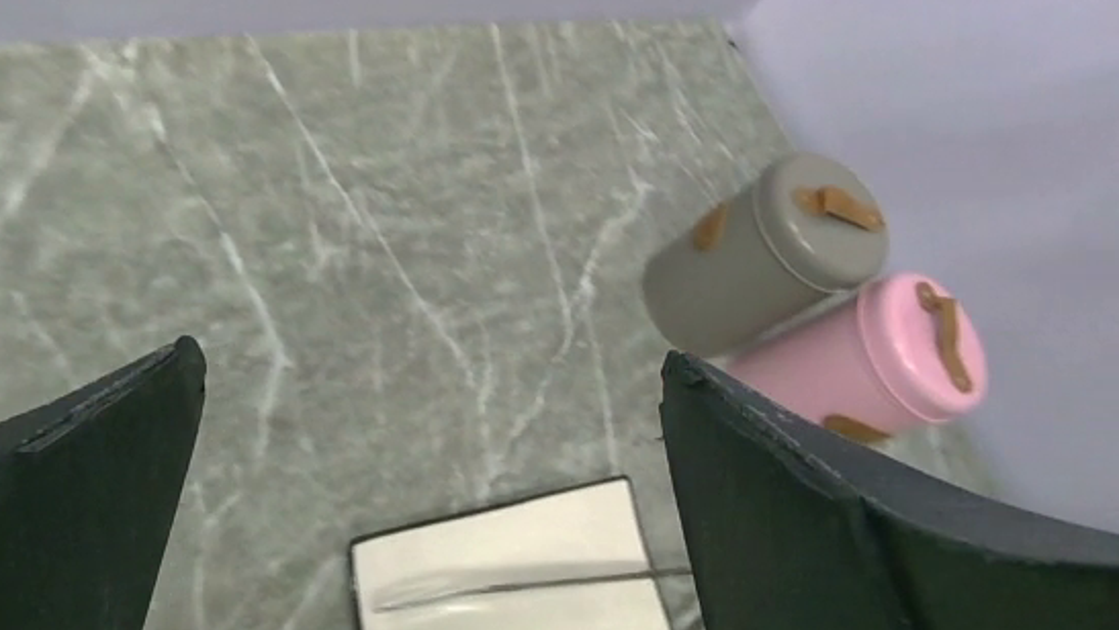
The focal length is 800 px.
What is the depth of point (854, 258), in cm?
56.2
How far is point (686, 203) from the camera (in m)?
0.763
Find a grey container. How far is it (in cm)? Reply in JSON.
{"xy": [798, 240], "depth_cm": 55.1}
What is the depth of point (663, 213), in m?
0.743
